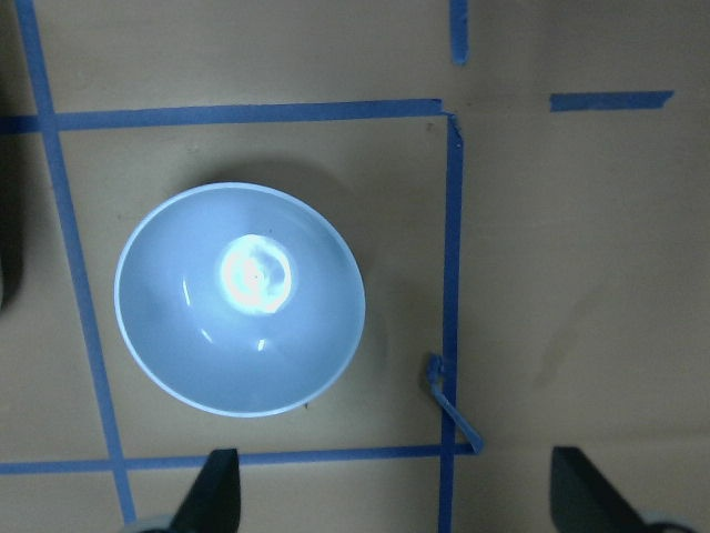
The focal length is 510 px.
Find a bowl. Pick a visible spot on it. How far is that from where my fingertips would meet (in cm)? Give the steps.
Where the fingertips would meet: at (397, 452), depth ≈ 16.0 cm
Bowl: at (240, 293), depth ≈ 33.0 cm
Forward = object depth - fingertip depth = 33.0 - 16.0 = 17.0 cm
Right of the fingertips ≈ -8.9 cm
Down from the fingertips ≈ -4.0 cm
Straight-line distance = sqrt(forward^2 + right^2 + down^2) = sqrt(17.0^2 + (-8.9)^2 + (-4.0)^2) = 19.6 cm
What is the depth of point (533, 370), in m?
0.358
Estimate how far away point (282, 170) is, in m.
0.312
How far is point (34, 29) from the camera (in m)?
0.283
